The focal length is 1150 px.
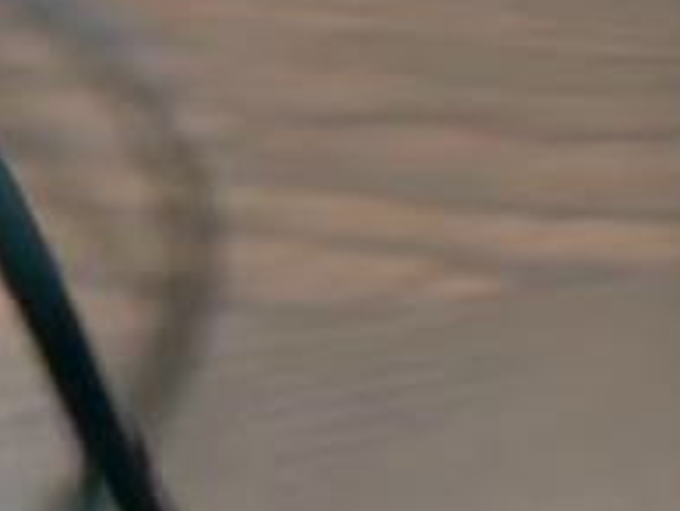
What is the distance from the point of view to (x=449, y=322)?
0.346m

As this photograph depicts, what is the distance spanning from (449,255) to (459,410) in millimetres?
47

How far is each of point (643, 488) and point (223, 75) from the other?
212 mm

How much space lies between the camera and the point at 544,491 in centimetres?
36.9

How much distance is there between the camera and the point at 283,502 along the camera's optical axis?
31.0cm

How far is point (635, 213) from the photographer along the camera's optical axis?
0.401 m

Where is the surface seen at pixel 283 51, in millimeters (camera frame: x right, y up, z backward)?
(-14, 55, -314)

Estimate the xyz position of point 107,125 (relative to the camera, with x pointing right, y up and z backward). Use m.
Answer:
(-0.054, 0.031, -0.284)

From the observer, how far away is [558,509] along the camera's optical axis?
1.222 feet

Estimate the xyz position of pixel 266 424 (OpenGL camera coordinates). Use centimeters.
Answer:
(-1.8, -4.5, -30.8)

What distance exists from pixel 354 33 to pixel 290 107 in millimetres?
31

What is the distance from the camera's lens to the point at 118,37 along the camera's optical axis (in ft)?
0.939

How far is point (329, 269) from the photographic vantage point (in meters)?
0.321

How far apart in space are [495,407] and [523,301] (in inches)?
1.40

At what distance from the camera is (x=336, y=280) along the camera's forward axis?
32.2 cm

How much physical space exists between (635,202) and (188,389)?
186mm

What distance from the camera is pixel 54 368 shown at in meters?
0.275

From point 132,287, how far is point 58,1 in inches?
2.71
